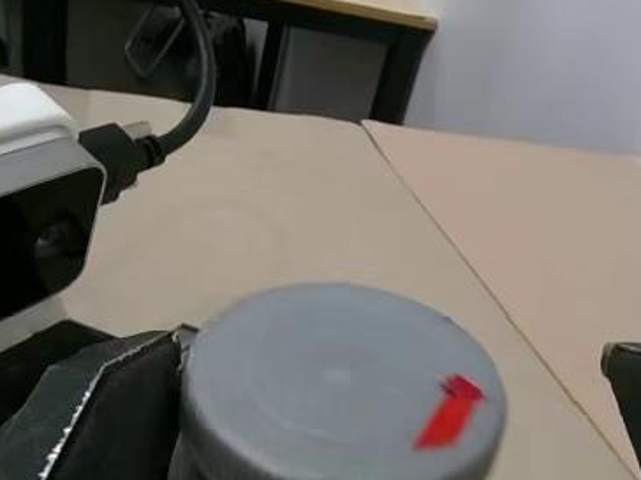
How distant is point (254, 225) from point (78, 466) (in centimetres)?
42.1

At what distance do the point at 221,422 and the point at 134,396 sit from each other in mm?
12

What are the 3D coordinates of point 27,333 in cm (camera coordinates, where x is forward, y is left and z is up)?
(17.2, 7.3, -2.3)

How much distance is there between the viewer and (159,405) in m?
0.085

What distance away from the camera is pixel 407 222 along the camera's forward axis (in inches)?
21.78

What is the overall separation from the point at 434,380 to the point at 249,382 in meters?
0.027

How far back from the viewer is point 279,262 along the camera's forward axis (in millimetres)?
445

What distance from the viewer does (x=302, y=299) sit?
0.374 feet

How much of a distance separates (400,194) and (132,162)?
0.434 m

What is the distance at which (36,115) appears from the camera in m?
0.153

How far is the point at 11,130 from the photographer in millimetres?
148

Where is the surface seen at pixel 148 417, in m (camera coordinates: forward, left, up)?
(0.082, 0.020, -0.021)

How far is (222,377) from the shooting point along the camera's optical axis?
91 mm

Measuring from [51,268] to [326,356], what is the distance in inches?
3.36

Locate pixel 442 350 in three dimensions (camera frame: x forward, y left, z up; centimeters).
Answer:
(10.6, -1.9, -1.7)

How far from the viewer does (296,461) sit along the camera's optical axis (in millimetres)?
83

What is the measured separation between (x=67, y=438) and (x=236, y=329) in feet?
0.129

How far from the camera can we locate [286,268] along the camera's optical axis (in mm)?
443
